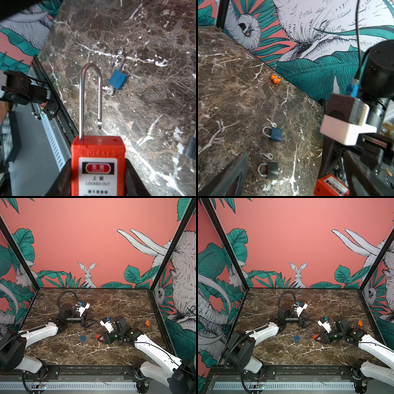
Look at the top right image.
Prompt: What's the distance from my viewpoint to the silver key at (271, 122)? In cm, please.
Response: approx. 37.3 cm

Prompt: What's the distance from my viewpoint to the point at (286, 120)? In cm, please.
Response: approx. 42.1 cm

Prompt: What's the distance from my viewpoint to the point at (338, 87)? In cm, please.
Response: approx. 67.3 cm

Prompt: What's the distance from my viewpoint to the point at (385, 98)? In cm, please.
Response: approx. 18.2 cm

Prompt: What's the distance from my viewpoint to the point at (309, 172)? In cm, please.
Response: approx. 34.1 cm

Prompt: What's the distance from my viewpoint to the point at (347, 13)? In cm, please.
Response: approx. 48.7 cm

